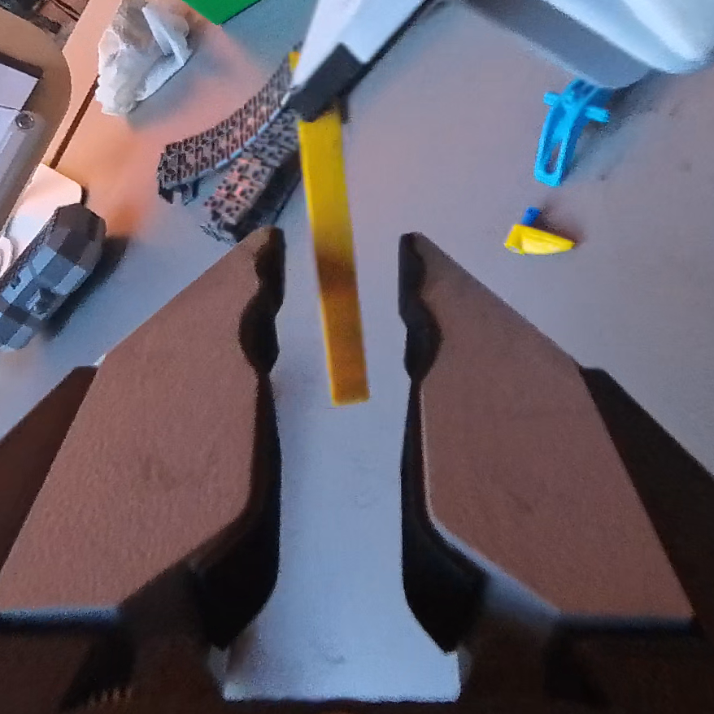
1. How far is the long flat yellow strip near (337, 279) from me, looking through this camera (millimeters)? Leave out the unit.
138
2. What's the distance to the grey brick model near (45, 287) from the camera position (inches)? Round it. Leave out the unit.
16
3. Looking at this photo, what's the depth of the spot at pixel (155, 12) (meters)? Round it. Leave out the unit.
0.45
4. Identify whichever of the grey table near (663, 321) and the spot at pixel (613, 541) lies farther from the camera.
grey table near (663, 321)
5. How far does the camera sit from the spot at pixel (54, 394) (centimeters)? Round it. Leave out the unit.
9
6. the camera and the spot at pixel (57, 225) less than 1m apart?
Yes.
